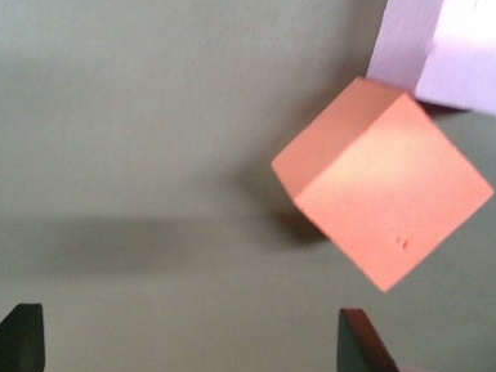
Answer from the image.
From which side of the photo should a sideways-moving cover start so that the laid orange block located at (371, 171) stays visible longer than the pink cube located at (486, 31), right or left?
Right.
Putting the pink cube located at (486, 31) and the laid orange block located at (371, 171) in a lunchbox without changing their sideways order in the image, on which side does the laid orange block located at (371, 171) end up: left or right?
Left.
